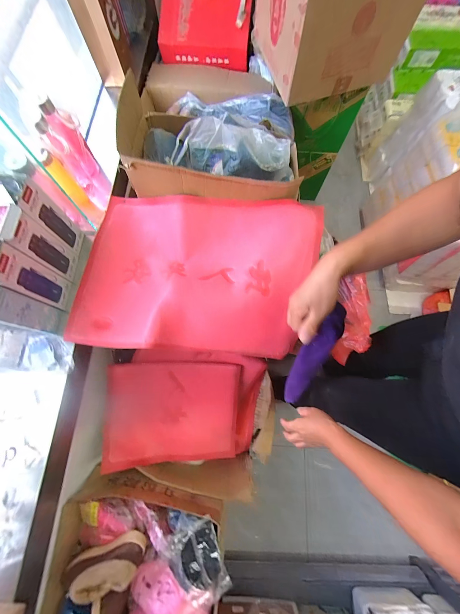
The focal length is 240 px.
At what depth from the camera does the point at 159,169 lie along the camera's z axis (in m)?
0.585

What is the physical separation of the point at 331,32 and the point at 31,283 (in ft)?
3.275

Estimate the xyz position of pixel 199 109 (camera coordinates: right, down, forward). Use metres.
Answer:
(-0.129, -0.838, 1.017)

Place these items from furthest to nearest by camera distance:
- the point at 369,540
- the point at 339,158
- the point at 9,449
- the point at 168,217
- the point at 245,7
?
the point at 339,158
the point at 369,540
the point at 245,7
the point at 168,217
the point at 9,449

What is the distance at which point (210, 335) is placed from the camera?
0.605 meters

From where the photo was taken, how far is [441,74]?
100.0 cm

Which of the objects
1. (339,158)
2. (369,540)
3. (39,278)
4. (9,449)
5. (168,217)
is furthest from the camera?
(339,158)

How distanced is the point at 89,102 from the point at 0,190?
79.2 cm

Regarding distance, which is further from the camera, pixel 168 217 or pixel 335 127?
pixel 335 127

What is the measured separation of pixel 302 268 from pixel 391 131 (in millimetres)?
1269

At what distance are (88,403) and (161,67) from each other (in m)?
1.371

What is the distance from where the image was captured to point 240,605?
30.00 inches

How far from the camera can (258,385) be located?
0.918 metres

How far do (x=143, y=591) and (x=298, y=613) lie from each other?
524mm

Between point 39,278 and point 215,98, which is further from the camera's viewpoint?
point 215,98

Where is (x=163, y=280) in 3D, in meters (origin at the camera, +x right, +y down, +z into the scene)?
(-0.186, -0.074, 0.663)

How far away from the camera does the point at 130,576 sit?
1.888ft

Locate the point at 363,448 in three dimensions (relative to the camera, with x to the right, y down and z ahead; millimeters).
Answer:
(224, 238, 402)

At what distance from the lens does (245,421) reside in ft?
3.039

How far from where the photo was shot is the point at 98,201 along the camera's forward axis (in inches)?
34.13

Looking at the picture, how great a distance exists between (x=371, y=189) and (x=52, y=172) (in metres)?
1.597

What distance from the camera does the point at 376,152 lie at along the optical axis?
53.86 inches

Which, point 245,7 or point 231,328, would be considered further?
point 245,7
